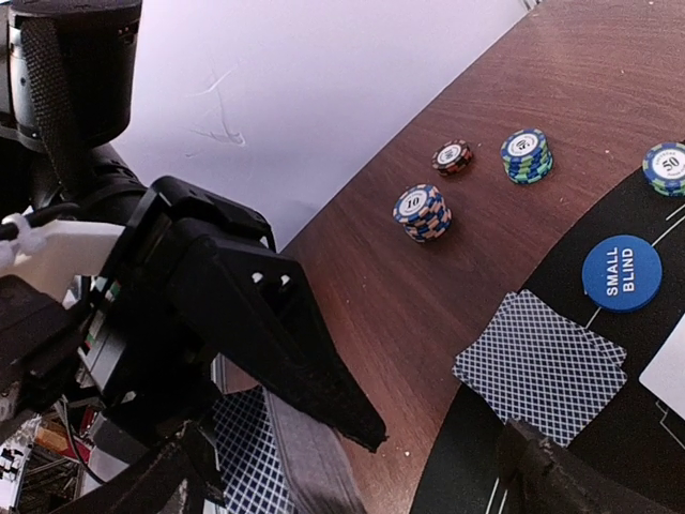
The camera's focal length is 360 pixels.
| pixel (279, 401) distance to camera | 0.099m. |
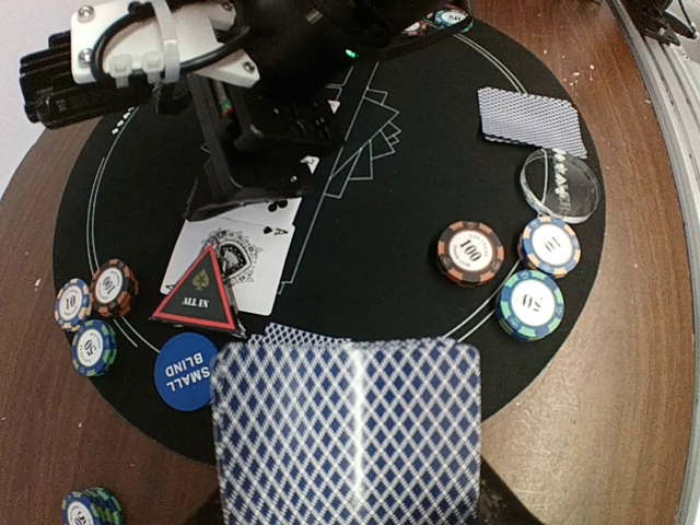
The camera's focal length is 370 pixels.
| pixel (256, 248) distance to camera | 0.230m. |
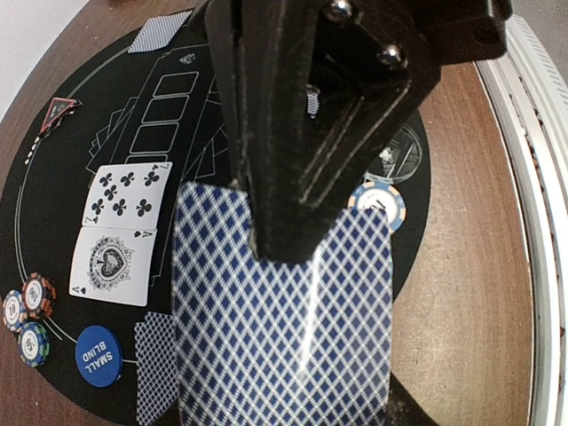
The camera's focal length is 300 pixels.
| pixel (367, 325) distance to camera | 0.072m. |
